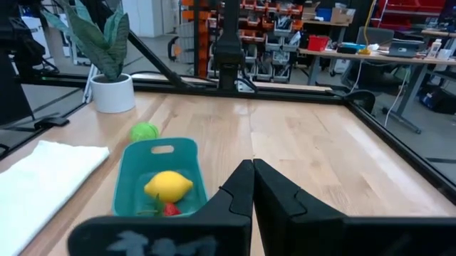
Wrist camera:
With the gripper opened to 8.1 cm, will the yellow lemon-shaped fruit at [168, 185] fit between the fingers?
yes
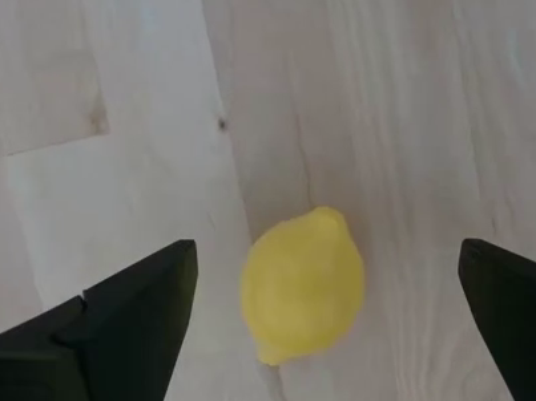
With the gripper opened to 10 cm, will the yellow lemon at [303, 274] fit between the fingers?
yes
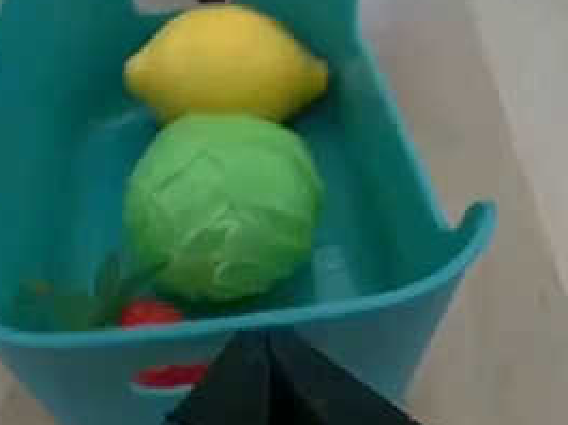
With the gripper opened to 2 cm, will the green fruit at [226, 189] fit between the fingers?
no
